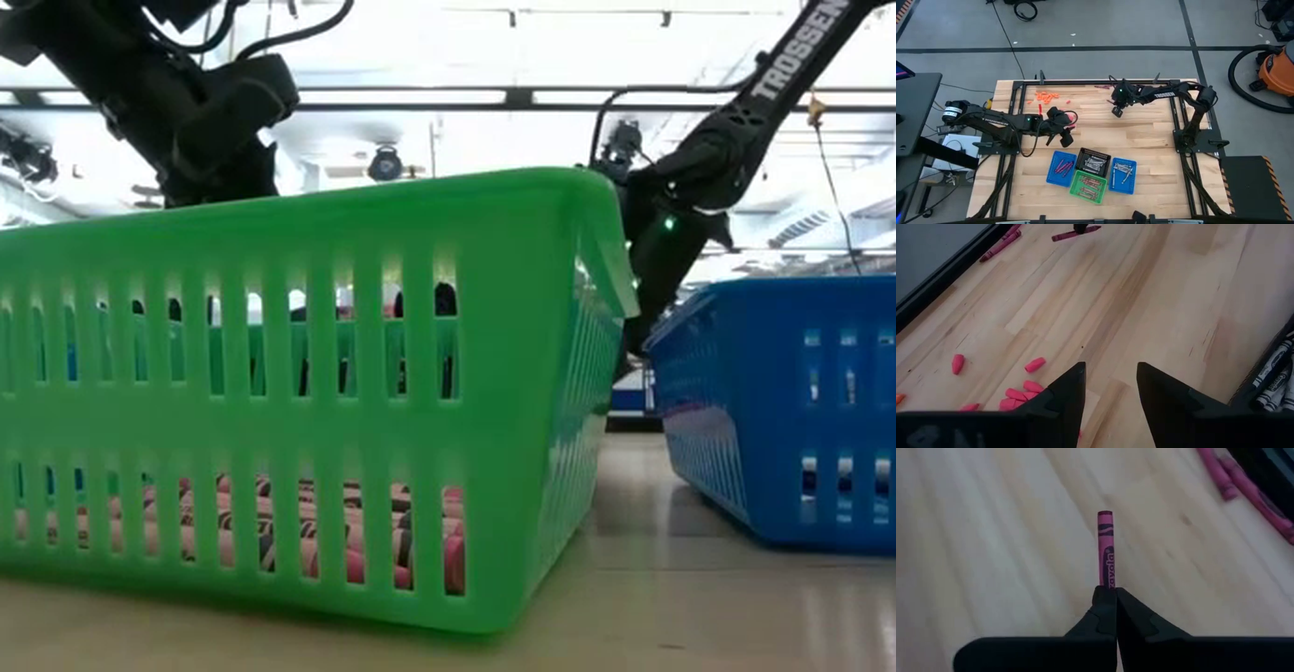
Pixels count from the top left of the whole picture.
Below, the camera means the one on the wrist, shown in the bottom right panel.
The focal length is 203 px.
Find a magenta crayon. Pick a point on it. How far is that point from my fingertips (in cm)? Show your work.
Where the fingertips would meet: at (1116, 595), depth ≈ 10.9 cm
Magenta crayon: at (1105, 547), depth ≈ 10.8 cm
Forward = object depth - fingertip depth = 10.8 - 10.9 = -0.1 cm
Right of the fingertips ≈ -0.6 cm
Down from the fingertips ≈ -2.6 cm
Straight-line distance = sqrt(forward^2 + right^2 + down^2) = sqrt((-0.1)^2 + (-0.6)^2 + (-2.6)^2) = 2.7 cm
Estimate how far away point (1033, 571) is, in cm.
13.9
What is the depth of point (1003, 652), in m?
0.035
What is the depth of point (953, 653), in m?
0.126
